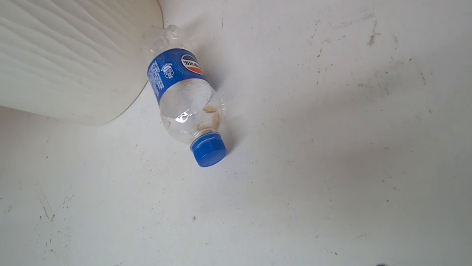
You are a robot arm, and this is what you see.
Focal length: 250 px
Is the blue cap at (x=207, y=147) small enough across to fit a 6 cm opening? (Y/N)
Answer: Y.
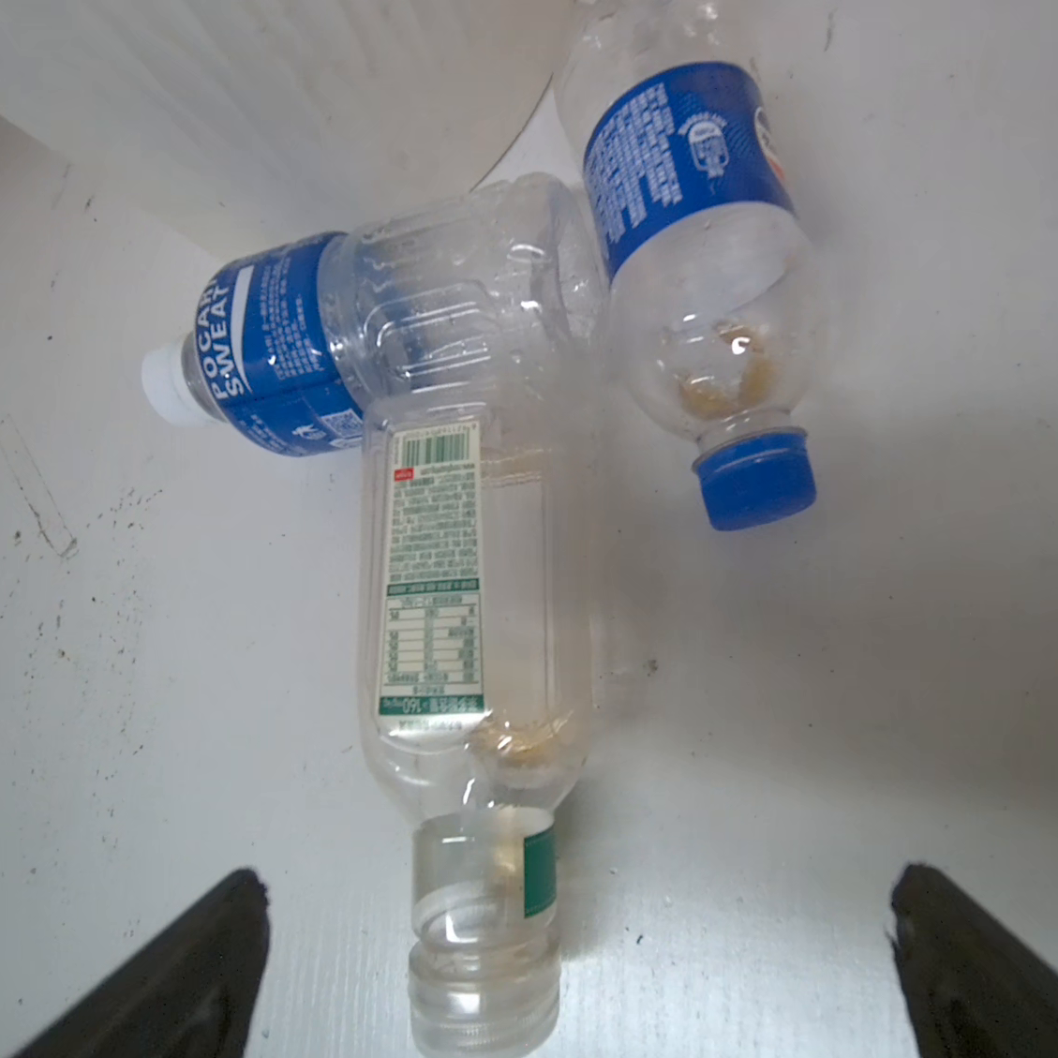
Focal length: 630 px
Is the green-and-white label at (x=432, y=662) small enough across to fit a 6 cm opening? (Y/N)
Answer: Y.
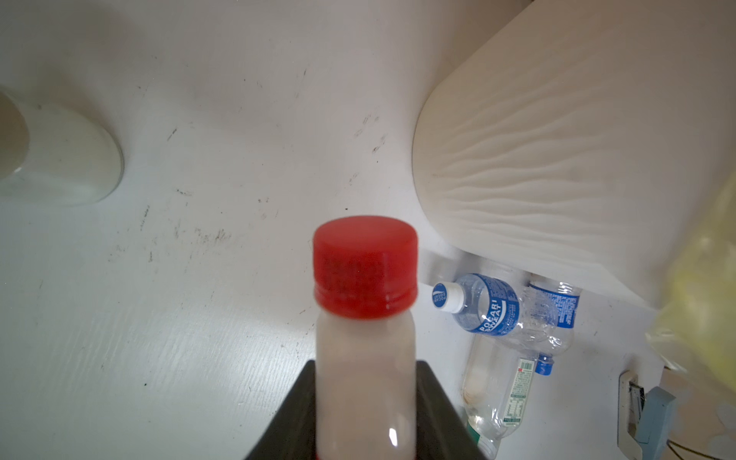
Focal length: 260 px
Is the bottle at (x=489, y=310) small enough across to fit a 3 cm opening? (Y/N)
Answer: N.
